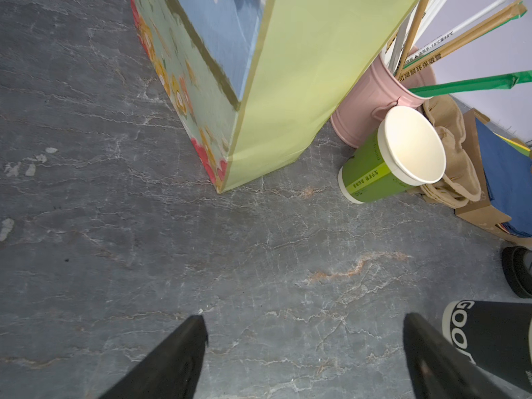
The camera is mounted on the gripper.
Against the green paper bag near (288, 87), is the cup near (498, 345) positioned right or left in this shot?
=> Right.
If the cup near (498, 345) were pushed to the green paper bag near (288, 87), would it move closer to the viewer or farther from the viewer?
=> Closer.
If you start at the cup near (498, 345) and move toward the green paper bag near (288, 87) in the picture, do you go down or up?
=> Up.
